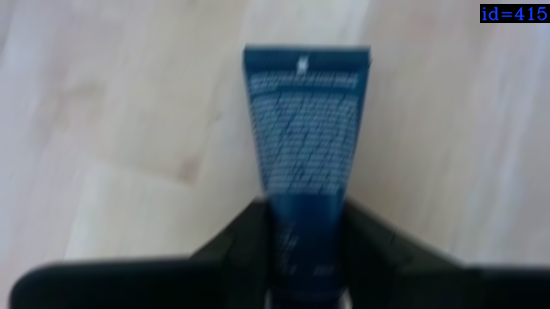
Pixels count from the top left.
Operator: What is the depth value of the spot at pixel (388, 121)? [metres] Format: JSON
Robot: {"value_m": 0.109}
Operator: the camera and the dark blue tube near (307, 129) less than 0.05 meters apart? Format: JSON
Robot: {"value": false}
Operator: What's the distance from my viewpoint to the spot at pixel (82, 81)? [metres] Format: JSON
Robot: {"value_m": 0.112}
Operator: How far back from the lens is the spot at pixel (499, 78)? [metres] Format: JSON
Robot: {"value_m": 0.107}
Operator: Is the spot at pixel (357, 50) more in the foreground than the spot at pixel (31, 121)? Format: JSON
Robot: {"value": true}
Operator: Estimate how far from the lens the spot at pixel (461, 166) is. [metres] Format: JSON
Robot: {"value_m": 0.108}
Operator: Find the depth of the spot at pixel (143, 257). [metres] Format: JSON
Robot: {"value_m": 0.114}
